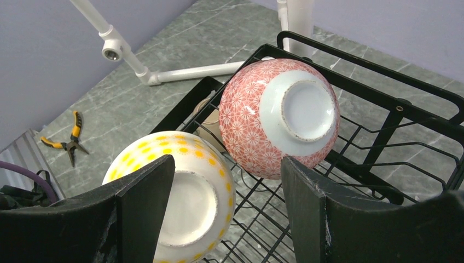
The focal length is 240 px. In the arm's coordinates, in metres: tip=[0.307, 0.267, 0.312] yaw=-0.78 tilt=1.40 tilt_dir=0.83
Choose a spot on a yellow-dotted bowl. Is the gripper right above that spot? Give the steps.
Yellow-dotted bowl: at (198, 215)
Spot straight below the gripper: (273, 229)
Gap right in the picture ~ -0.031 m
Gap up in the picture ~ -0.026 m (measured in the arm's xy plane; from this camera angle, the point appears above the landing spot)
Picture right, in the arm's axes = (cos(yaw), sin(yaw)) = (cos(-0.78), sin(-0.78)) = (0.711, -0.703)
Picture up, in the arm's axes = (-sin(yaw), cos(yaw)) = (0.703, 0.711)
Move = gap right * picture right + gap up * picture up = -0.031 * (0.711, -0.703) + (-0.026) * (0.703, 0.711) = (-0.040, 0.003) m
New position = tip + move = (0.307, 0.267) + (-0.040, 0.003) = (0.267, 0.270) m
Distance to move = sqrt((-0.040)**2 + 0.003**2) = 0.040 m
Lined up (within 0.02 m)? 0.040 >= 0.02, so no
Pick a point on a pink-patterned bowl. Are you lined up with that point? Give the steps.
Pink-patterned bowl: at (279, 112)
Spot straight below the gripper: (273, 229)
Gap right in the picture ~ 0.034 m
Gap up in the picture ~ 0.041 m
Picture right, in the arm's axes = (cos(yaw), sin(yaw)) = (cos(-0.78), sin(-0.78)) = (0.711, -0.703)
Picture up, in the arm's axes = (-sin(yaw), cos(yaw)) = (0.703, 0.711)
Move = gap right * picture right + gap up * picture up = 0.034 * (0.711, -0.703) + 0.041 * (0.703, 0.711) = (0.053, 0.005) m
New position = tip + move = (0.307, 0.267) + (0.053, 0.005) = (0.360, 0.272) m
Distance to move = sqrt(0.053**2 + 0.005**2) = 0.053 m
Lined up (within 0.02 m)? 0.053 >= 0.02, so no
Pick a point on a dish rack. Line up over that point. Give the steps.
Dish rack: at (245, 246)
Spot straight below the gripper: (273, 229)
Gap right in the picture ~ -0.049 m
Gap up in the picture ~ -0.027 m
Picture right, in the arm's axes = (cos(yaw), sin(yaw)) = (cos(-0.78), sin(-0.78)) = (0.711, -0.703)
Picture up, in the arm's axes = (-sin(yaw), cos(yaw)) = (0.703, 0.711)
Move = gap right * picture right + gap up * picture up = -0.049 * (0.711, -0.703) + (-0.027) * (0.703, 0.711) = (-0.054, 0.015) m
New position = tip + move = (0.307, 0.267) + (-0.054, 0.015) = (0.253, 0.282) m
Distance to move = sqrt((-0.054)**2 + 0.015**2) = 0.056 m
Lined up before moving (within 0.02 m)? 0.056 >= 0.02, so no
